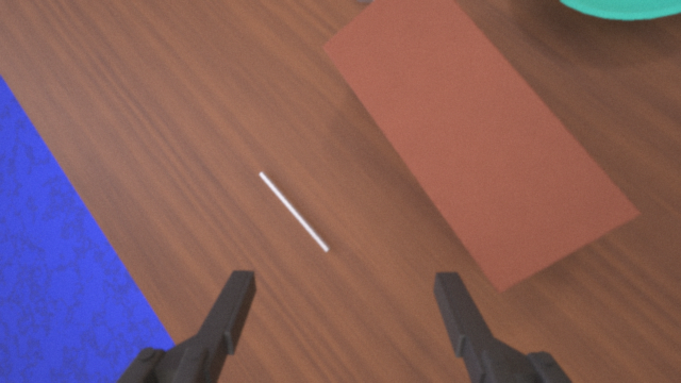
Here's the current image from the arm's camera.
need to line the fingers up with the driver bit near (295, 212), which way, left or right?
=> Left
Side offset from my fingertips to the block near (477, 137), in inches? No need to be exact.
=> Right 2 inches
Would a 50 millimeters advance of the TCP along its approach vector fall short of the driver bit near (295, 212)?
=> Yes
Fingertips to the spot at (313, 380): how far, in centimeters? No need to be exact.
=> ~11 centimeters
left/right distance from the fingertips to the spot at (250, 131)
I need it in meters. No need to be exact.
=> Left 0.07 meters
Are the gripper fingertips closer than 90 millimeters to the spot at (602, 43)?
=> No
